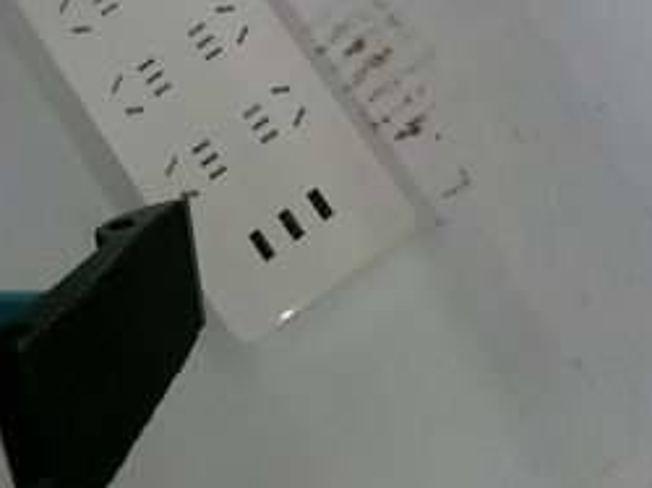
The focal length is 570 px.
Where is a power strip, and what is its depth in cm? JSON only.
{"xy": [225, 126], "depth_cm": 22.7}
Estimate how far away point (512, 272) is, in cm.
24.7
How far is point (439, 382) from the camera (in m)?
0.244
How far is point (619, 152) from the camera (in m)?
0.251
